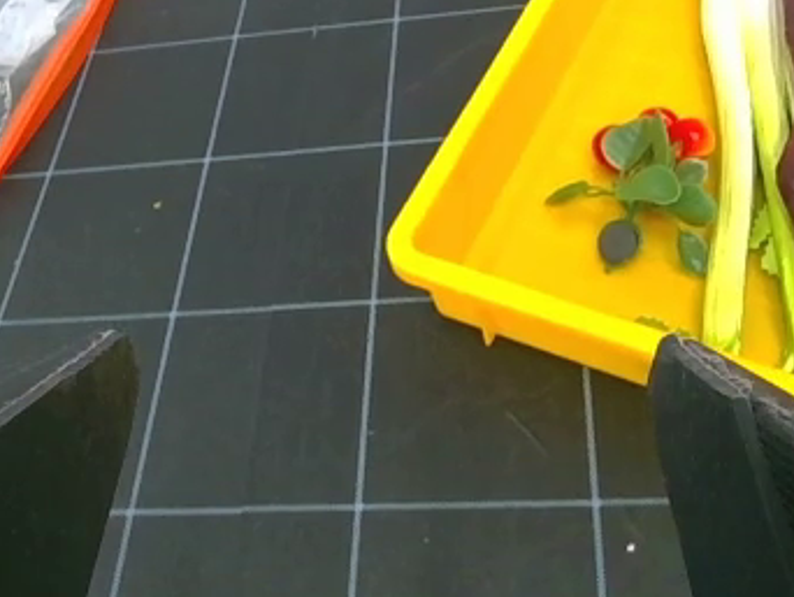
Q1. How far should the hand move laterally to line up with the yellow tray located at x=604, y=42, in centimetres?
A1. 11.9 to the right

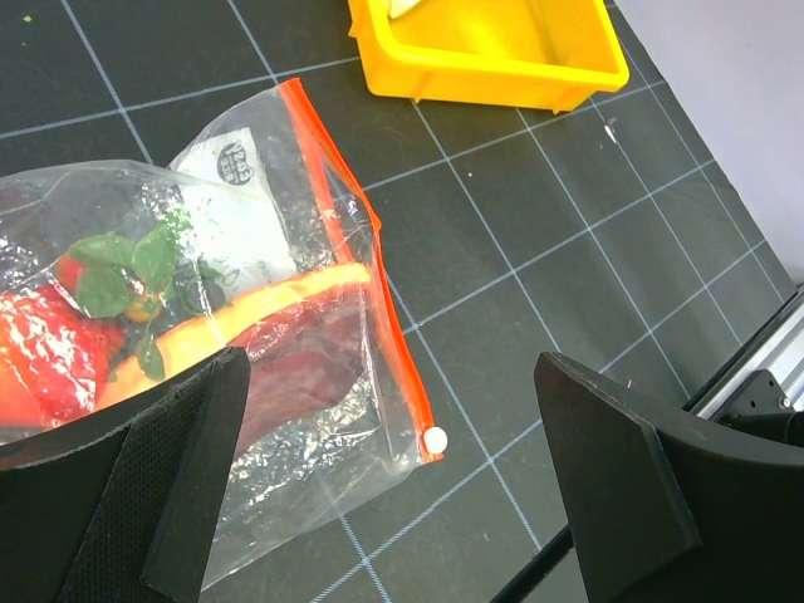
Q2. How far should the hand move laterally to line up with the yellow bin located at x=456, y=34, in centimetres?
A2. 5.6 to the right

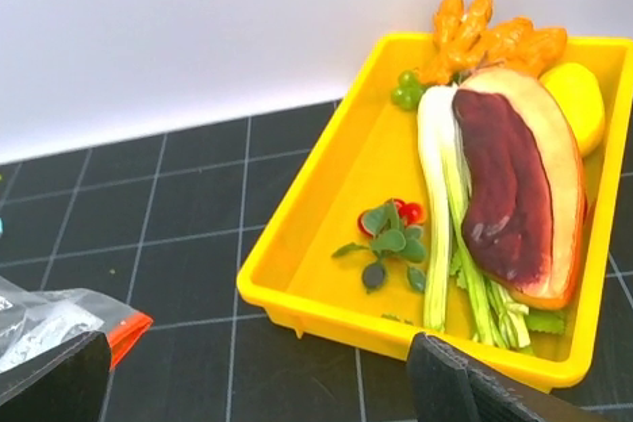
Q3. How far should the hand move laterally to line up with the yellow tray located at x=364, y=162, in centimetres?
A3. 10.3 to the right

